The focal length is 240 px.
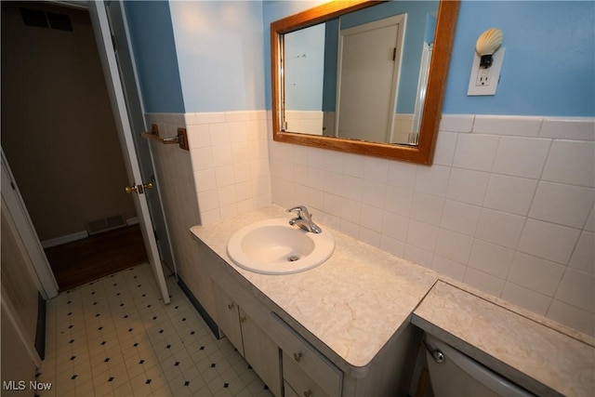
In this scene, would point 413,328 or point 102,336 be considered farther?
point 102,336

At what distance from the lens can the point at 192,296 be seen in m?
1.79

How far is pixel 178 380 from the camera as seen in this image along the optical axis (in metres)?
1.32

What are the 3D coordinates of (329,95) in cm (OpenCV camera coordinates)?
(15, -47, 112)

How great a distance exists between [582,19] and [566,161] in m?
0.31

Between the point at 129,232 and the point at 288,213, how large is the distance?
2380mm

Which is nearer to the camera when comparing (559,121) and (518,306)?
(559,121)

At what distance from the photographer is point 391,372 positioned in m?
0.91

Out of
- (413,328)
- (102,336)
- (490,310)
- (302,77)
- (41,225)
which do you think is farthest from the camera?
(41,225)

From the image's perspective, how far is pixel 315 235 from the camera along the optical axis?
45.1 inches

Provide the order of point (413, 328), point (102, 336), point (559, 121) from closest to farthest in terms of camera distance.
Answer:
point (559, 121)
point (413, 328)
point (102, 336)

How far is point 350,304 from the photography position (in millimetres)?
779

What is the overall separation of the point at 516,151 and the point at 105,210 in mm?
3534

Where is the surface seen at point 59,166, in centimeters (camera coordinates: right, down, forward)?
(-238, -31, 243)

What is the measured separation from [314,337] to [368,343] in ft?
0.48

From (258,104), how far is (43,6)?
2338 millimetres

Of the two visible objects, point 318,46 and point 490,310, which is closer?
point 490,310

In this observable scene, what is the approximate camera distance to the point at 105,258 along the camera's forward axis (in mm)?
2352

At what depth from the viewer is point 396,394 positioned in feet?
3.46

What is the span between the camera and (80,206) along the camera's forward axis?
8.66 feet

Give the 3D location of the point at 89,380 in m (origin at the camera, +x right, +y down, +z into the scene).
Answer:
(-1.12, 0.98, 1.31)

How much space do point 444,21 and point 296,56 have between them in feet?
2.22

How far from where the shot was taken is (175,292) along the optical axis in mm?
1930
